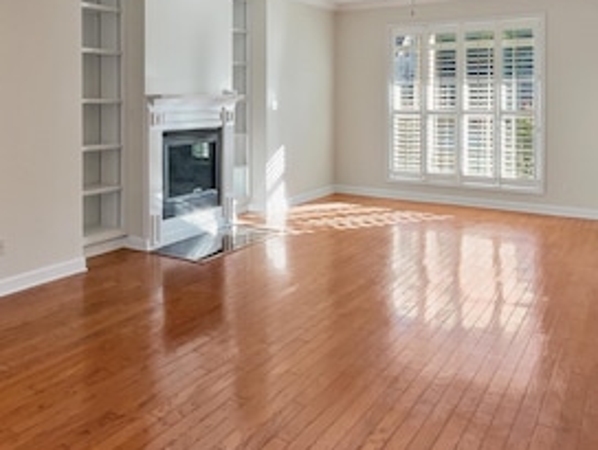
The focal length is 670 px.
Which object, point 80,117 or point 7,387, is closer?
point 7,387

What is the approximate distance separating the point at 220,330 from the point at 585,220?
5.70 m

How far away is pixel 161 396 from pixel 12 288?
210cm

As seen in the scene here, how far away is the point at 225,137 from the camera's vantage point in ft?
23.4

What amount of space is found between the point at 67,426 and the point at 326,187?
721 cm

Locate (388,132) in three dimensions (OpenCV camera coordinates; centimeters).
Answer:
(114, -129, 945)

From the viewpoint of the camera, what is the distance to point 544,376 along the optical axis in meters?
3.68

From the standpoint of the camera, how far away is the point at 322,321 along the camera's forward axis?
4.34 metres

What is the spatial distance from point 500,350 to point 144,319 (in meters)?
2.10

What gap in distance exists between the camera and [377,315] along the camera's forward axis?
178 inches

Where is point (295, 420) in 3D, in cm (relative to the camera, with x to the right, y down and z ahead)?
(-4, 84, 300)

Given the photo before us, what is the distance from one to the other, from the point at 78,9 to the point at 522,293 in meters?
3.97

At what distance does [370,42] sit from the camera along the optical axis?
30.9ft

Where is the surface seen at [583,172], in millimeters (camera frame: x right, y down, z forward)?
(3211, -650, 8499)

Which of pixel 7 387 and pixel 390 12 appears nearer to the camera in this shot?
pixel 7 387

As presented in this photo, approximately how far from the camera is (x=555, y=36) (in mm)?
8389

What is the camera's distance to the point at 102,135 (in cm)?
607

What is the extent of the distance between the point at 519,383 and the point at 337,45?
6.93m

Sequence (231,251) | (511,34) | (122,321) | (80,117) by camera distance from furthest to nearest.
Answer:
1. (511,34)
2. (231,251)
3. (80,117)
4. (122,321)

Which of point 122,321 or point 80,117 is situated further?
point 80,117

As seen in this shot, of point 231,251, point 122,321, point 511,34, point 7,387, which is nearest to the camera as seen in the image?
point 7,387

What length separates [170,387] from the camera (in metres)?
3.24

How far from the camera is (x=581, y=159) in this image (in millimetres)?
8484
